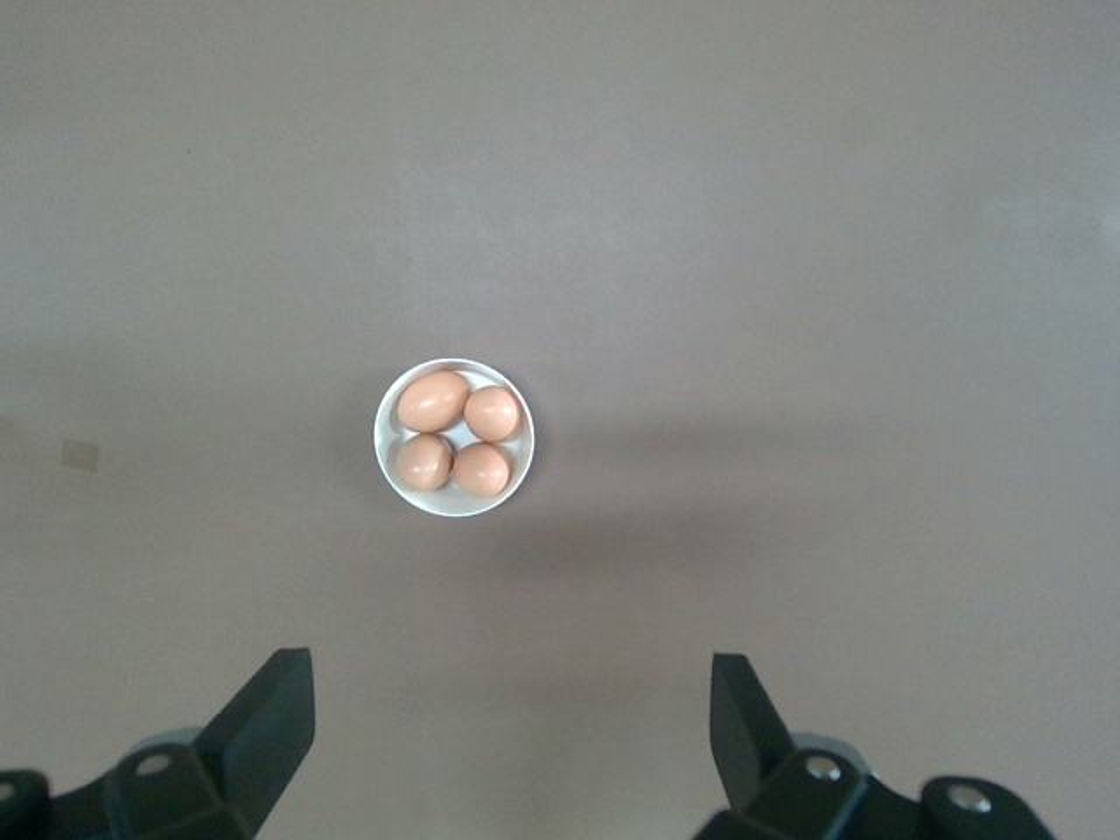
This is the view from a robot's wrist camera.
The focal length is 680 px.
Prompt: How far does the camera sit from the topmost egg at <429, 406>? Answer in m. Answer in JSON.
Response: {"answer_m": 0.504}

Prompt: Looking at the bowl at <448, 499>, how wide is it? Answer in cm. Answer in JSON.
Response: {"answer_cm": 12.1}

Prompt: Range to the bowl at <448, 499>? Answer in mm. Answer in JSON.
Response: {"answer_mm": 517}

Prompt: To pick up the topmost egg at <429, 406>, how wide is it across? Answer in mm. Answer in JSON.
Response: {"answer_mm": 48}

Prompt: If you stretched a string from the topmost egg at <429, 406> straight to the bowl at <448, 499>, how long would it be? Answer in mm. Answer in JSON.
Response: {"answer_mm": 72}

